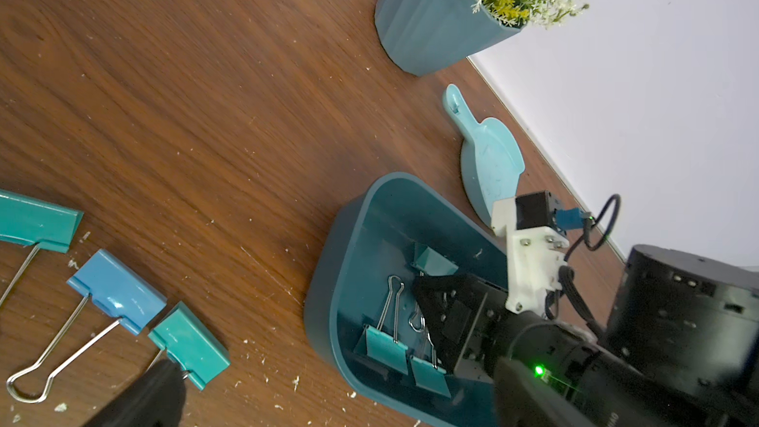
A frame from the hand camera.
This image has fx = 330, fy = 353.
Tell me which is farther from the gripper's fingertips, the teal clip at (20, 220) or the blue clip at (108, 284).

The teal clip.

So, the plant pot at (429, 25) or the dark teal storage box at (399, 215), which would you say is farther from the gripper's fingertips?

The plant pot.

